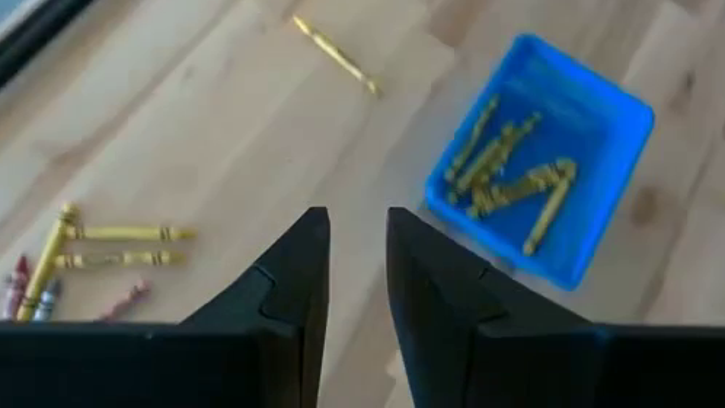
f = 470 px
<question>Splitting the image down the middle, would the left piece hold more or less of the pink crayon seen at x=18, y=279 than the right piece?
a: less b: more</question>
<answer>b</answer>
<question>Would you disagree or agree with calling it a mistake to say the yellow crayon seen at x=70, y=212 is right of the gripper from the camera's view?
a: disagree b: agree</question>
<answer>b</answer>
